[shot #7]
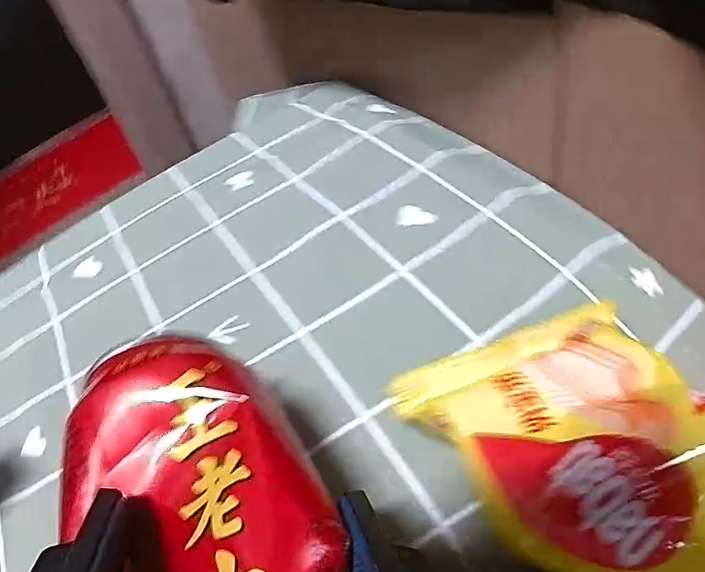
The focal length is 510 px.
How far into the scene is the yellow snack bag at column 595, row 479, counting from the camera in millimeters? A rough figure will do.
About 94 mm
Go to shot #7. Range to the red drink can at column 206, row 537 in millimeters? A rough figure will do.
About 89 mm
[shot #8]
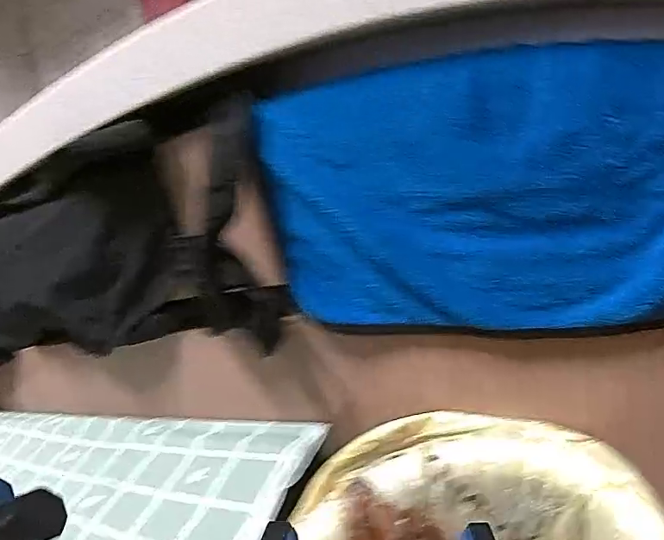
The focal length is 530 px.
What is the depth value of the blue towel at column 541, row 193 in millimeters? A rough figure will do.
About 281 mm
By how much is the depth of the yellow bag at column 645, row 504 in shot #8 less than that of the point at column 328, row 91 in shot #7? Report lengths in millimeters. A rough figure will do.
97 mm
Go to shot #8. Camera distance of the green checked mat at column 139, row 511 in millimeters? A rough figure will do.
About 369 mm
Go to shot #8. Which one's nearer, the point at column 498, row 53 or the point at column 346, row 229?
The point at column 498, row 53
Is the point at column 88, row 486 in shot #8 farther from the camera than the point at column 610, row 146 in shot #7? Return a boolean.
True
